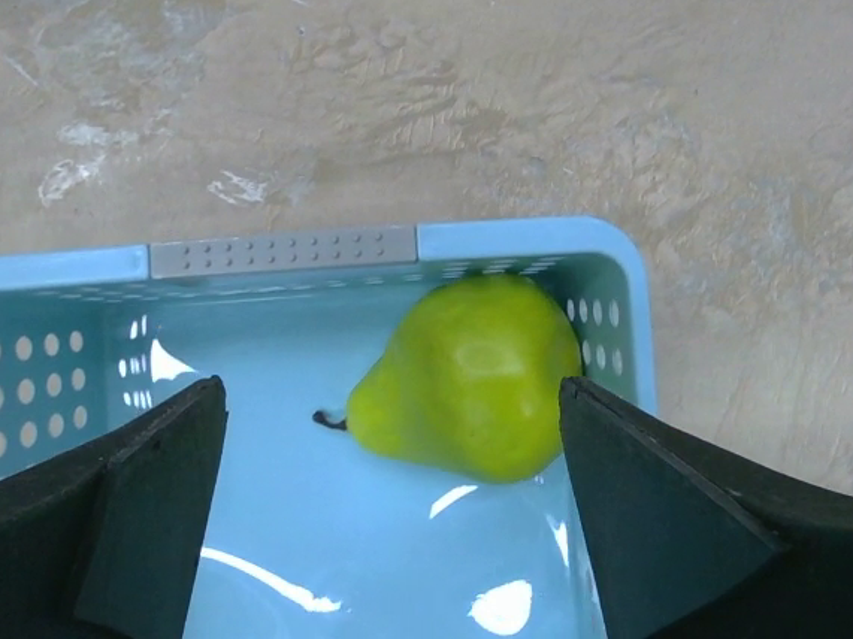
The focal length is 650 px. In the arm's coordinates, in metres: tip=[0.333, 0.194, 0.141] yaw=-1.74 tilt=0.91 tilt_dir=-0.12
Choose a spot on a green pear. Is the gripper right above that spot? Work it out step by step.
Green pear: pixel (469, 376)
Going straight down, the gripper lands at: (406, 386)
Offset right in the image ≈ 0.021 m
Offset up in the image ≈ 0.004 m
Image right, in the arm's axes = (cos(yaw), sin(yaw)) = (cos(-1.74), sin(-1.74)) = (-0.168, -0.986)
Image up, in the arm's axes = (-sin(yaw), cos(yaw)) = (0.986, -0.168)
Move = offset right · image right + offset up · image up = 0.021 · (-0.168, -0.986) + 0.004 · (0.986, -0.168) = (0.000, -0.021) m
Target = tip + move = (0.333, 0.194) + (0.000, -0.021) = (0.333, 0.173) m
Distance to move = √(0.000² + (-0.021)²) = 0.021 m
Lined up (within 0.02 m)? 0.021 ≥ 0.02, so no
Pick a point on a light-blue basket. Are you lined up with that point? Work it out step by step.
Light-blue basket: pixel (56, 281)
Going straight down, the gripper lands at: (406, 386)
Offset right in the image ≈ -0.101 m
Offset up in the image ≈ 0.032 m
Image right, in the arm's axes = (cos(yaw), sin(yaw)) = (cos(-1.74), sin(-1.74)) = (-0.168, -0.986)
Image up, in the arm's axes = (-sin(yaw), cos(yaw)) = (0.986, -0.168)
Move = offset right · image right + offset up · image up = -0.101 · (-0.168, -0.986) + 0.032 · (0.986, -0.168) = (0.049, 0.094) m
Target = tip + move = (0.333, 0.194) + (0.049, 0.094) = (0.382, 0.288) m
Distance to move = √(0.049² + 0.094²) = 0.106 m
Lined up (within 0.02 m)? 0.106 ≥ 0.02, so no
